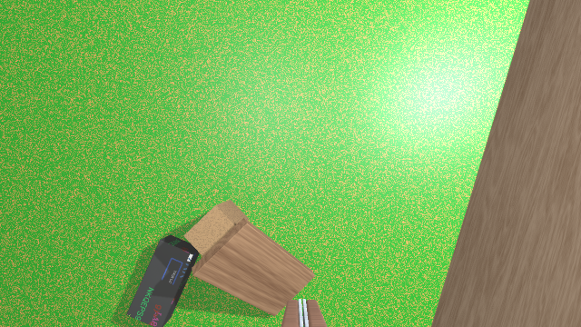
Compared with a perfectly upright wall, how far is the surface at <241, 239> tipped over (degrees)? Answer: 54°
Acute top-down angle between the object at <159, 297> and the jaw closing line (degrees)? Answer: 66°
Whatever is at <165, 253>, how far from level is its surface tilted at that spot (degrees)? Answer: 0°
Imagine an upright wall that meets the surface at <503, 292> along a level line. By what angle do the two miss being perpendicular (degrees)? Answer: 90°
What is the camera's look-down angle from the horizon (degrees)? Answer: 87°
